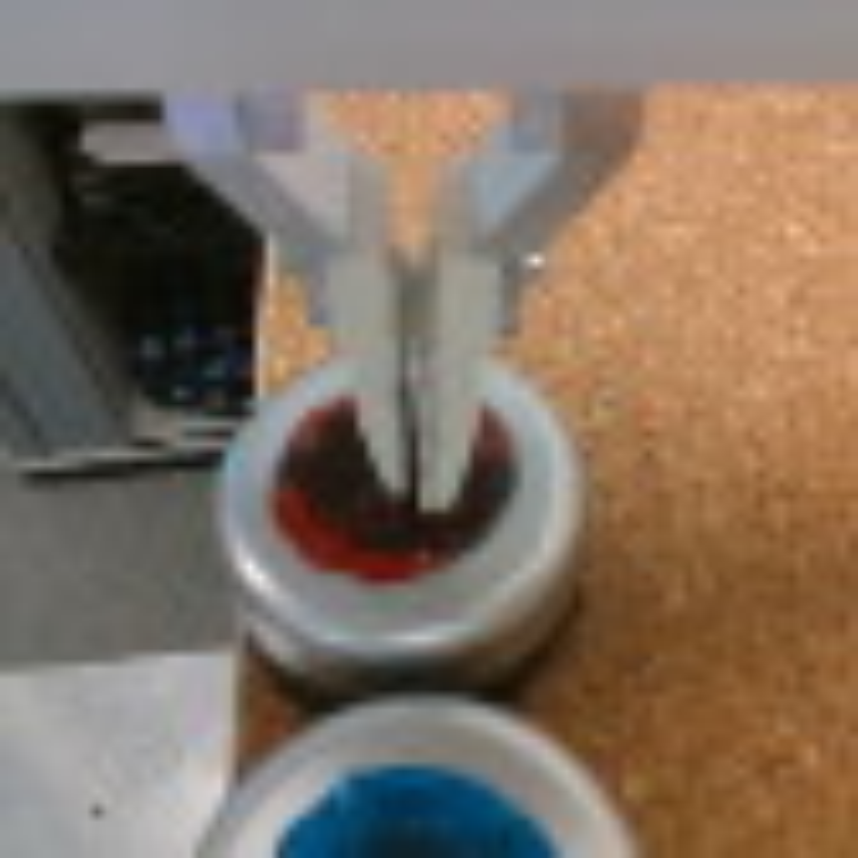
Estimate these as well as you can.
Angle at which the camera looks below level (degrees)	53
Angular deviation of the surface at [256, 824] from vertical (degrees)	84
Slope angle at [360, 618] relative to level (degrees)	20
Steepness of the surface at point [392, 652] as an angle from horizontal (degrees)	56
